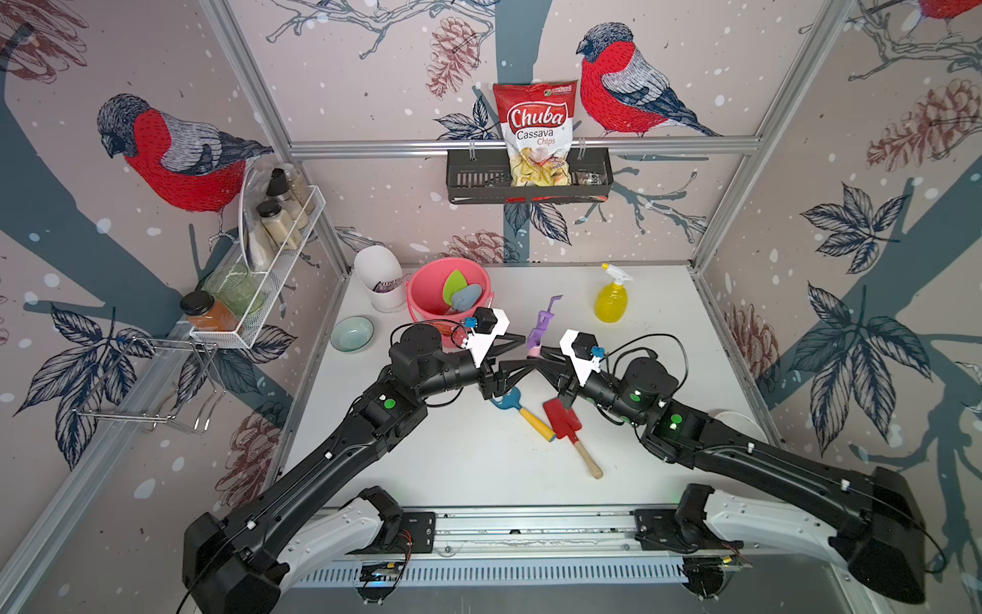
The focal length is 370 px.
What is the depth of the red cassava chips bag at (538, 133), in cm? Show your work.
Actual size ≈ 15.8 cm
Edges: (503, 133), (572, 133)
Size in the image = 572 - 503 = 69 px
Distance = focal length * actual size / size in the image = 370 * 15.8 / 69 = 84.7 cm
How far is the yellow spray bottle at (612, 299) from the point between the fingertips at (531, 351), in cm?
46.8
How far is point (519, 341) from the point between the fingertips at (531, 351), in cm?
2.9
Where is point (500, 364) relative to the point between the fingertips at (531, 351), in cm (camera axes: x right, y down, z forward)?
-5.2, 1.0, -6.6
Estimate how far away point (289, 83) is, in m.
0.847
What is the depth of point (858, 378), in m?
0.723
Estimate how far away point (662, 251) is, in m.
1.258
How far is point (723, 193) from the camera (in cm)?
108.2
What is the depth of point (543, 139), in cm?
85.1
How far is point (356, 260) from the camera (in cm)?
103.9
